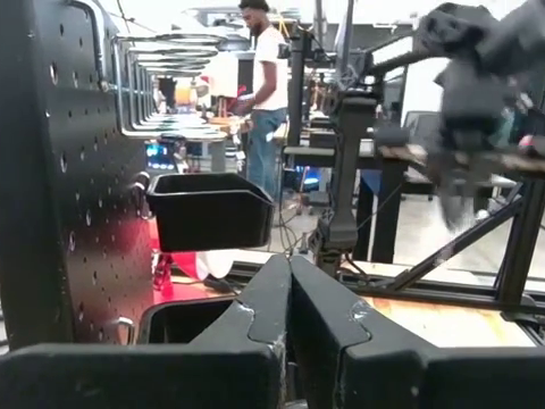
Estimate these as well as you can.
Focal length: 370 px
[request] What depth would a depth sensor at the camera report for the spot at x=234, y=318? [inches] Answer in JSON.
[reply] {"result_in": 2.6}
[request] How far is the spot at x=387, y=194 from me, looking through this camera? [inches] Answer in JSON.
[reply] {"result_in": 53.6}
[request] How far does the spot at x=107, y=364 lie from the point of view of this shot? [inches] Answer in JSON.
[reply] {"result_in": 1.3}
